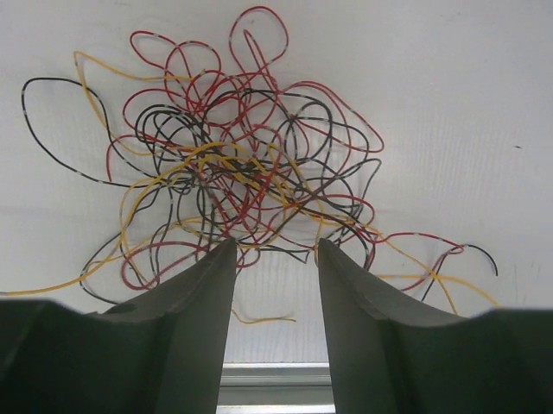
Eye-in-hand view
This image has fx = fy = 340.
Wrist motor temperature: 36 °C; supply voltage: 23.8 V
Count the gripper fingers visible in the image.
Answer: There are two gripper fingers.
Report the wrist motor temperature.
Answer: The wrist motor temperature is 36 °C.
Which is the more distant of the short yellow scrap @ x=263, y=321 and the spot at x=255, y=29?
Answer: the short yellow scrap @ x=263, y=321
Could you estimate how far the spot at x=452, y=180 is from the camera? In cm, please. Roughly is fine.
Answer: 26 cm
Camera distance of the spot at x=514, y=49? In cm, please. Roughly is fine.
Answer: 26 cm
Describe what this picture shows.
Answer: A tangled heap of red, black and yellow wires or cords lies on a pale surface, with two dark gripper fingers in the foreground.
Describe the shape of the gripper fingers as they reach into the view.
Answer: Tapered, narrowing toward the tips
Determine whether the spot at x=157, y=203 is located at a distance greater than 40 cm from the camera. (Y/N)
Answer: N
